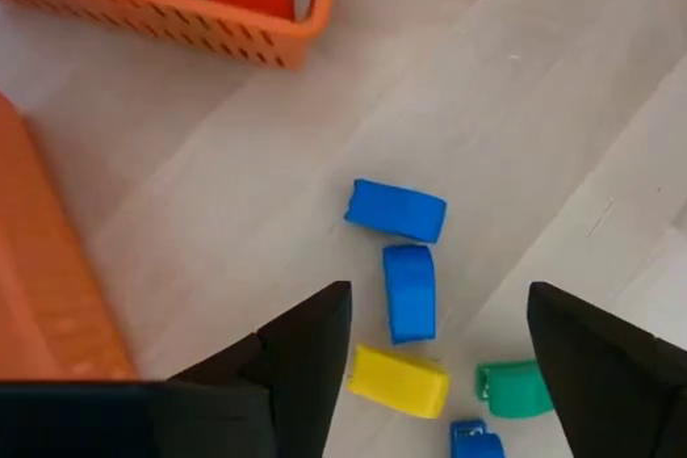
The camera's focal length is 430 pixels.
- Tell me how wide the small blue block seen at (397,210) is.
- 0.7 inches
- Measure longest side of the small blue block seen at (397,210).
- 1.5 inches
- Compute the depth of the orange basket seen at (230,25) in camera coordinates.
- 5.3 inches
